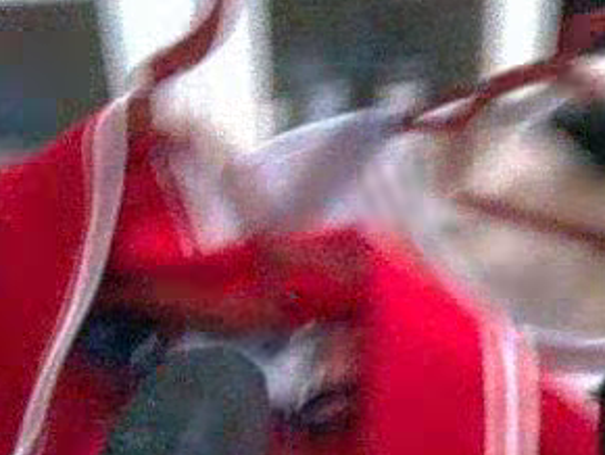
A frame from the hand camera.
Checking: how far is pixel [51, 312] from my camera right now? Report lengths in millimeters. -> Approximately 252 millimeters.
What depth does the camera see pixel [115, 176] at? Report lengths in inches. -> Approximately 9.7 inches.
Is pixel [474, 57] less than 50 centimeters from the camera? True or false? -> False.
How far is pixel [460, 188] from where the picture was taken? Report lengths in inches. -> Approximately 13.4 inches.
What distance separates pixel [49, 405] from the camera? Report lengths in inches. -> Approximately 9.9 inches.
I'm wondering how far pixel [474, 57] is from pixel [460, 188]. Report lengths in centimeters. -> Approximately 58.8 centimeters.
